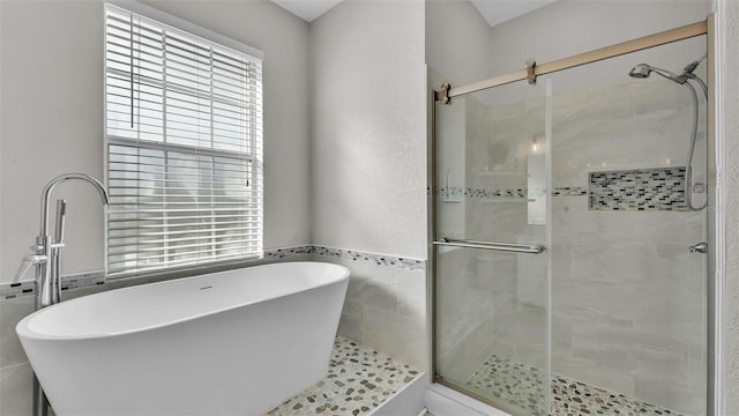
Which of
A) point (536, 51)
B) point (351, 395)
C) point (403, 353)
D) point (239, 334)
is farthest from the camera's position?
point (536, 51)

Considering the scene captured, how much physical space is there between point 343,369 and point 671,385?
1924 mm

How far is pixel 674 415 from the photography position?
5.98 feet

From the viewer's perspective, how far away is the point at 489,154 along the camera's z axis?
1.89 meters

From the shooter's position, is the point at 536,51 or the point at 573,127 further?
the point at 536,51

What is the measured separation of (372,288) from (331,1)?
2225mm

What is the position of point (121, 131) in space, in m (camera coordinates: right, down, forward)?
(-1.40, -0.44, 1.81)

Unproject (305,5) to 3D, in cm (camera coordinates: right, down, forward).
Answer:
(-51, -161, 254)

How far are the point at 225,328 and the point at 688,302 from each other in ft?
7.99

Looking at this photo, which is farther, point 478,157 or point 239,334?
point 478,157

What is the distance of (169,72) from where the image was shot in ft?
6.57

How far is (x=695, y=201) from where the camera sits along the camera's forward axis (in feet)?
5.72

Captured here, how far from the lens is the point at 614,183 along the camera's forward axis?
6.68 feet

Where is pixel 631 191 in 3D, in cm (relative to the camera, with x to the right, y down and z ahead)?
(162, -10, 198)

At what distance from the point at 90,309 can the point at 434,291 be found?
6.18 ft

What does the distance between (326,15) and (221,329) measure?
8.07 feet

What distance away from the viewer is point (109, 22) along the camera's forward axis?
1766 millimetres

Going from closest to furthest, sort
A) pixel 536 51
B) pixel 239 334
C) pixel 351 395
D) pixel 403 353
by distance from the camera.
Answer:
pixel 239 334 → pixel 351 395 → pixel 403 353 → pixel 536 51

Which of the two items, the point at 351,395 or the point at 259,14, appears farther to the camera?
the point at 259,14

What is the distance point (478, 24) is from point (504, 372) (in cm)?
259

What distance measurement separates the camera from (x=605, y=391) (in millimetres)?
2061

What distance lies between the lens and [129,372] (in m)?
1.20

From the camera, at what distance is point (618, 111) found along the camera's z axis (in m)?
2.00
